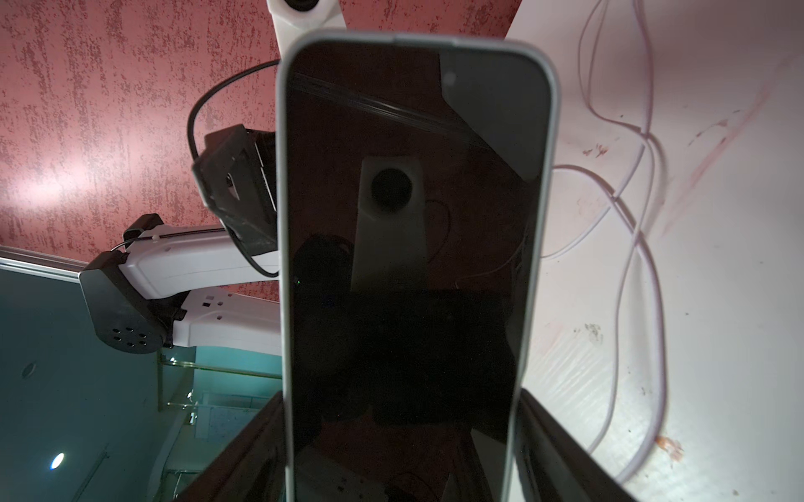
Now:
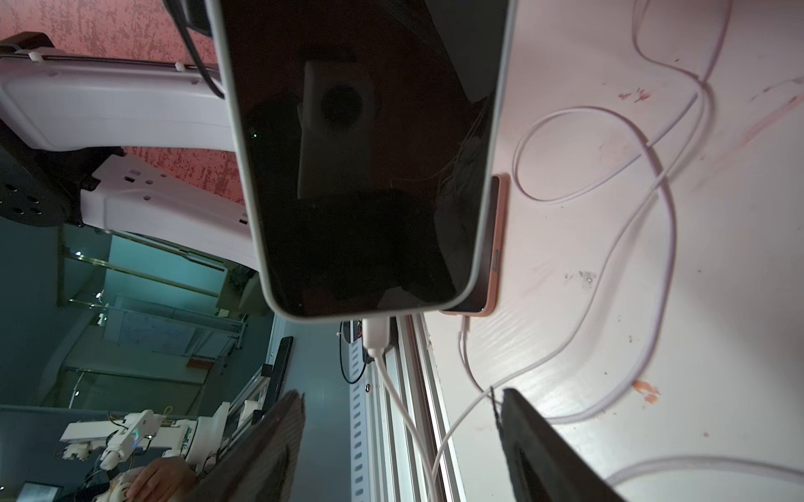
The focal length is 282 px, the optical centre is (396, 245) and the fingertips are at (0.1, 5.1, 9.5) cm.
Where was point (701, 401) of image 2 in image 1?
[720, 454]
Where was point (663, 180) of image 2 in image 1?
[639, 233]
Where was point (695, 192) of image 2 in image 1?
[664, 236]
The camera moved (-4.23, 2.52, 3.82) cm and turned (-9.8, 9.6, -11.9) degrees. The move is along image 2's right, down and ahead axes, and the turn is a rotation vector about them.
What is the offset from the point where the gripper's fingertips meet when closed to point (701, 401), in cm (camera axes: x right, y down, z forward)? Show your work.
Same point in image 1: (720, 454)
Lens distortion: small
With the camera's turn undone = (720, 454) rotated by (9.8, -9.6, 11.9) degrees = (570, 408)
Parallax in x = 570 - 701 = -131 px
Pixels from centre = 570 - 396 = 174 px
Depth = (focal length × move right - pixels from centre × move ahead) / parallax = (282 × (-4.23) - 174 × 3.82) / (-131) = (-1192.86 - 664.68) / (-131) = -1857.54 / (-131) = 14.2 cm
Right of the camera ≈ 15.4 cm
Down from the camera ≈ 7.4 cm
Offset = (right, down, depth) - fingertips = (15.4, 7.4, 14.2) - (0.1, 5.1, 9.5) = (15.3, 2.3, 4.7) cm
Is that point where the fingertips would close? no
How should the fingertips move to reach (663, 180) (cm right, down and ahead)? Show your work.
Same point in image 1: (639, 233)
Lens distortion: small
With the camera's turn undone = (639, 233) rotated by (9.8, -9.6, 11.9) degrees = (570, 229)
Parallax in x = 570 - 663 = -93 px
Pixels from centre = 570 - 396 = 174 px
Depth = (focal length × move right - pixels from centre × move ahead) / parallax = (282 × (-4.23) - 174 × 3.82) / (-93) = (-1192.86 - 664.68) / (-93) = -1857.54 / (-93) = 20.0 cm
Right of the camera ≈ 19.0 cm
Down from the camera ≈ -4.4 cm
Offset = (right, down, depth) - fingertips = (19.0, -4.4, 20.0) - (0.1, 5.1, 9.5) = (18.9, -9.5, 10.5) cm
Is that point where the fingertips would close? no
